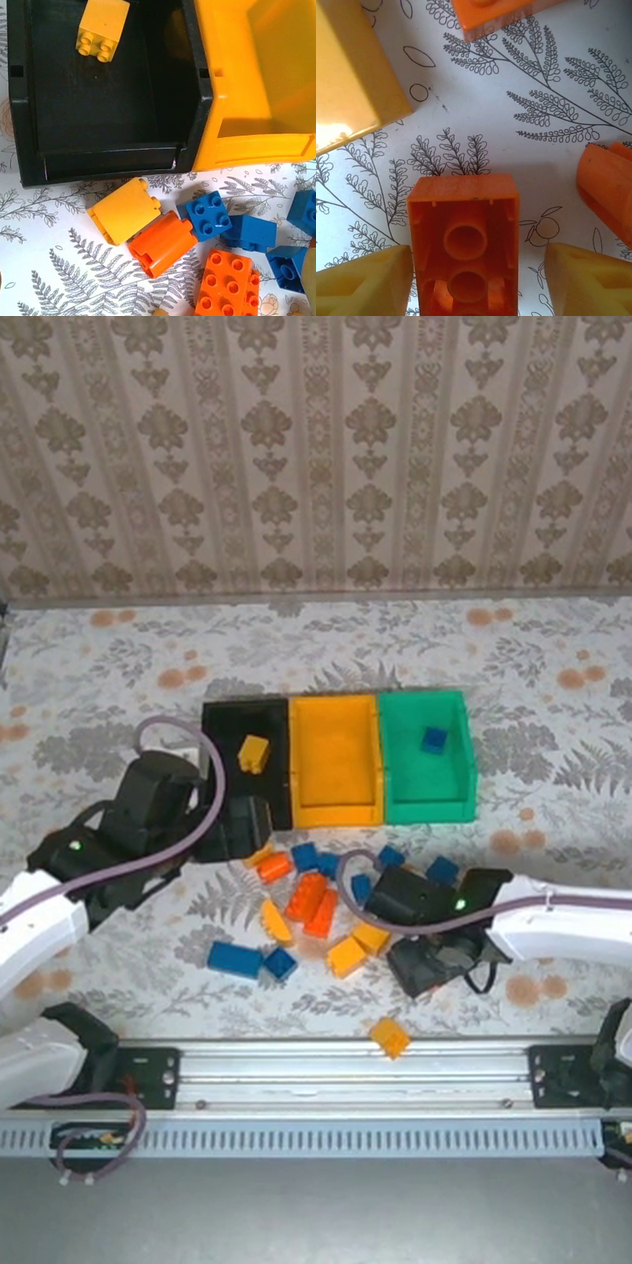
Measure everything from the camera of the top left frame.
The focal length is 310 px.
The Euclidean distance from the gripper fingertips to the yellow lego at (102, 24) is 0.195 metres.
